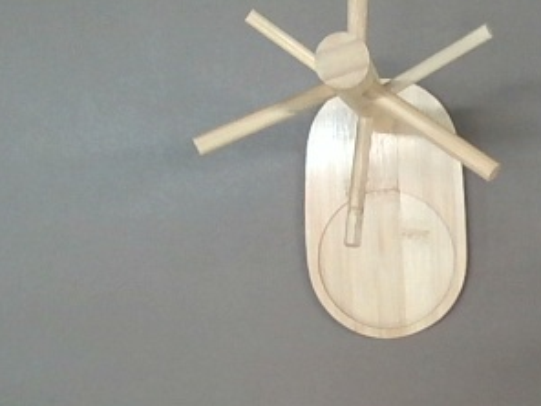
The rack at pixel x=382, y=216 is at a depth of 60.0 centimetres.
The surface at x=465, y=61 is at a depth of 59.3 centimetres.
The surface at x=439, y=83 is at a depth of 59.8 centimetres.
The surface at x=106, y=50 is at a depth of 65.6 centimetres.
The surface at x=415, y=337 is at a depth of 60.7 centimetres.
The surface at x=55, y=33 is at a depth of 66.5 centimetres.
